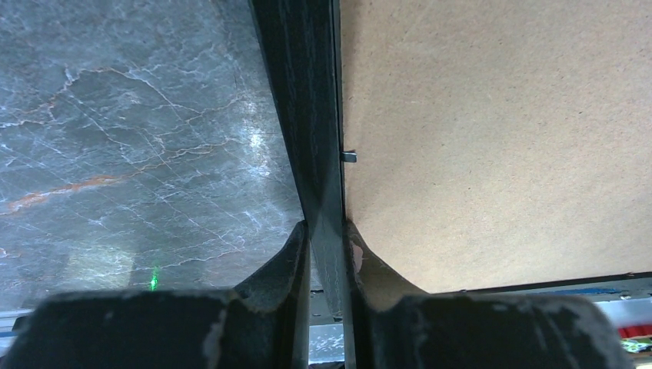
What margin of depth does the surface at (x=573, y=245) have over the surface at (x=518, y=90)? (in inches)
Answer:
4 inches.
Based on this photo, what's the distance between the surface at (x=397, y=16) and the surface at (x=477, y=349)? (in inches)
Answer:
3 inches.
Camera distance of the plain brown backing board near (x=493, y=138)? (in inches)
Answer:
5 inches.
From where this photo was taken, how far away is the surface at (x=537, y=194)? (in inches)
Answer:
6 inches.
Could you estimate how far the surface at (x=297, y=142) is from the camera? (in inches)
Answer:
4 inches.
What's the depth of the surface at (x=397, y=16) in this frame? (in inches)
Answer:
3 inches.
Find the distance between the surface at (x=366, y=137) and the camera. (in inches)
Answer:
4 inches.
